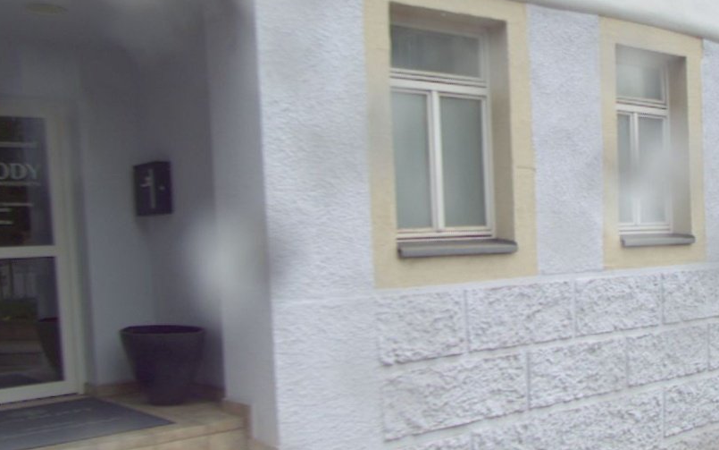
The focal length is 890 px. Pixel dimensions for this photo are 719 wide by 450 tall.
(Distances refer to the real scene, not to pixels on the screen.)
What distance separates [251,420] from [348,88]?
1.94 metres

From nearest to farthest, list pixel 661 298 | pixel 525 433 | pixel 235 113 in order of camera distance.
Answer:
pixel 235 113 → pixel 525 433 → pixel 661 298

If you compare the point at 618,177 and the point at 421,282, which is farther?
the point at 618,177

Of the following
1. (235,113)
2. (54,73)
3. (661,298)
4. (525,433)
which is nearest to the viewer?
(235,113)

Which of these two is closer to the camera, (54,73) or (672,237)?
(54,73)

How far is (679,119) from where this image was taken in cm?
728

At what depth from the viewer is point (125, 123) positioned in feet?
21.8

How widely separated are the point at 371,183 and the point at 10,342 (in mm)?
5285

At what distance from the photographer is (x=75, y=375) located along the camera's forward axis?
21.6 feet

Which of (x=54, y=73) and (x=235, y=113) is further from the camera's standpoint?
(x=54, y=73)

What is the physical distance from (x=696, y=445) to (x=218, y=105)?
4701 mm

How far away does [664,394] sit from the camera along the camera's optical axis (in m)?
6.87

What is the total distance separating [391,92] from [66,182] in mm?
2572

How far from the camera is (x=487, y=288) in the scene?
19.1 ft

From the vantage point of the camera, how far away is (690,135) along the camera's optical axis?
720 cm

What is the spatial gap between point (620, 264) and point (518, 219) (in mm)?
1115

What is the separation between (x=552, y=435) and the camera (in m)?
6.11

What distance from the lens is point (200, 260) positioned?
19.9 feet

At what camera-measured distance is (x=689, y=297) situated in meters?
7.08

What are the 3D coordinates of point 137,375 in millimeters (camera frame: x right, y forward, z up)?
(-1441, 5991, -956)

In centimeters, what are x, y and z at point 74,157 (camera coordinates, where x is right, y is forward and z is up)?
(-197, 658, 44)

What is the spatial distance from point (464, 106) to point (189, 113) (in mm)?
1830

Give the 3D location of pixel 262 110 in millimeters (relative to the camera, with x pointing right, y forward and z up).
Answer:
(-513, 4971, 587)
